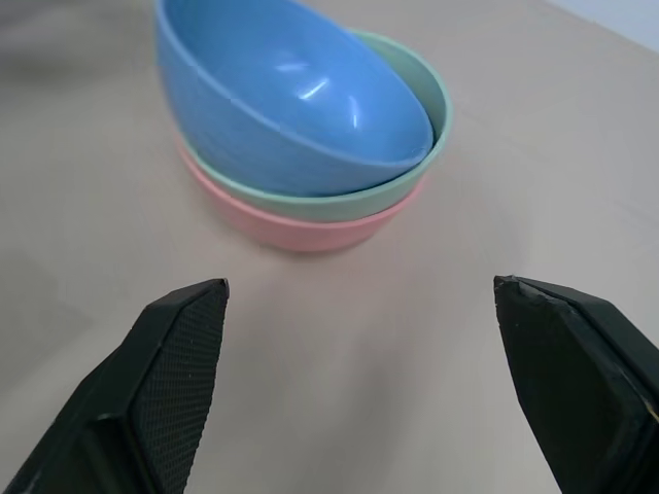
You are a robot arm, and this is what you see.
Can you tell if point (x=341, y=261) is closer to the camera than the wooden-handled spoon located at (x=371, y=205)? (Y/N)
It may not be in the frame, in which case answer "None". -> None
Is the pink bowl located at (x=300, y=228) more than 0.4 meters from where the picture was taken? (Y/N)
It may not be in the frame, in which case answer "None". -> N
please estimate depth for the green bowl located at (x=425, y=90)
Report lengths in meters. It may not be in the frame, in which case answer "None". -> 0.246
